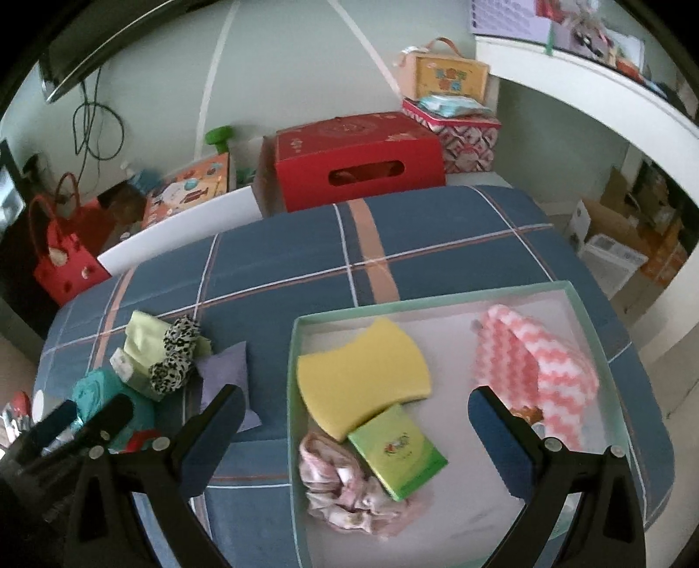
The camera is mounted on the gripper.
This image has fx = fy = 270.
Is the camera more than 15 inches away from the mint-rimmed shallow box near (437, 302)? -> No
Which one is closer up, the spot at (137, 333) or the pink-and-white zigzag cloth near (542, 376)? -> The pink-and-white zigzag cloth near (542, 376), it seems.
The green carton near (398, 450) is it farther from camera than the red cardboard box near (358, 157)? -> No
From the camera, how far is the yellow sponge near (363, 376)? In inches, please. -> Approximately 7.9 inches.
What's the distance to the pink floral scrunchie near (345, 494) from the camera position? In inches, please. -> Around 6.2 inches.
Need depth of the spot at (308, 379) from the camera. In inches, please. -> I'd estimate 8.1 inches.
